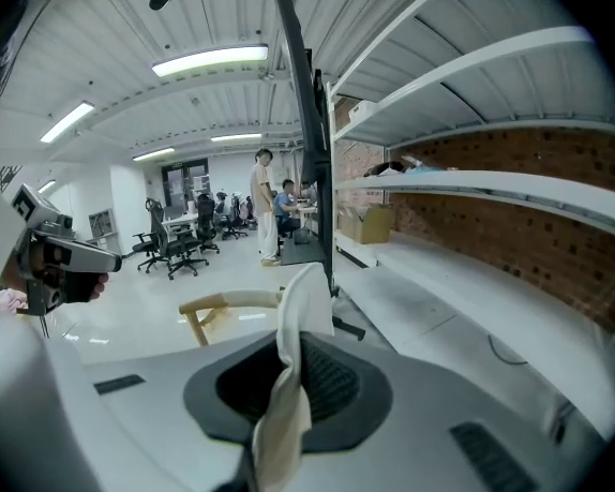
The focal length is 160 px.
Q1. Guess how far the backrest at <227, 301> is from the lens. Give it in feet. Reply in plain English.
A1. The camera is 1.2 ft from the backrest at <227, 301>.

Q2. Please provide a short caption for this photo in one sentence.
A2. A wide-angle view shows an office with wheeled chairs, ceiling lights and a shelving unit beside a brick wall.

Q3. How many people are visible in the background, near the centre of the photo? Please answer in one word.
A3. Two

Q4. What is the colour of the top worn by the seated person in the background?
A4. Blue

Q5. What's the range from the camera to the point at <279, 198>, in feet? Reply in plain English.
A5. About 8.4 ft.

